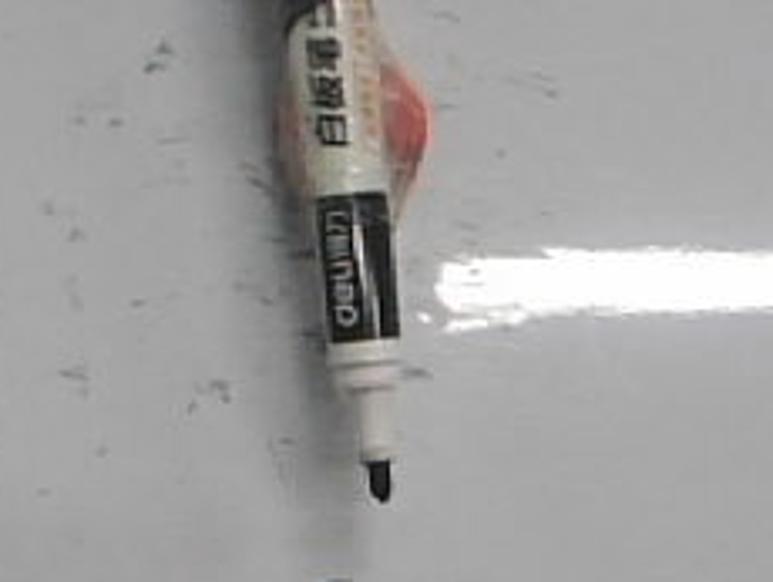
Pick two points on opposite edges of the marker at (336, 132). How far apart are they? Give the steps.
Real size ≈ 2.8 cm
Endpoints: (285, 138), (422, 124)
Size in the image = sqrt((422 - 285)^2 + (138 - 124)^2) = 138 px
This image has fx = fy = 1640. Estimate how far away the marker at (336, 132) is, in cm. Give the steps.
Distance from the camera = focal length * real size / size in the image = 1640 * 2.8 / 138 = 33.3 cm
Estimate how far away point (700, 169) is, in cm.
33.3
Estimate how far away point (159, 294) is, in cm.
33.5
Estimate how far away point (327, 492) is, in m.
0.334
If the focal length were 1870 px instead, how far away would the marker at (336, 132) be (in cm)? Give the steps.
Distance from the camera = focal length * real size / size in the image = 1870 * 2.8 / 138 = 37.9 cm
